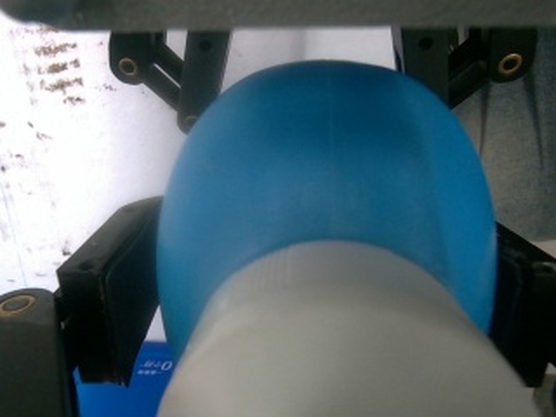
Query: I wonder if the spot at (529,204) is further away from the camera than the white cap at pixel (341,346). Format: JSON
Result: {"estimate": true}
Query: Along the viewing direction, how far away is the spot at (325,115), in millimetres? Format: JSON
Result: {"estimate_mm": 69}
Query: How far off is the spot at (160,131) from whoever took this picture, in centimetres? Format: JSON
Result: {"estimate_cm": 25.4}
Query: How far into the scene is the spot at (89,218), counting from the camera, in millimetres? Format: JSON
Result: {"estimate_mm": 274}
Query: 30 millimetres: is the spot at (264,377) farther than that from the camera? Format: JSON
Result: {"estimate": true}
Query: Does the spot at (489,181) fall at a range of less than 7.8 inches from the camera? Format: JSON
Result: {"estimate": false}
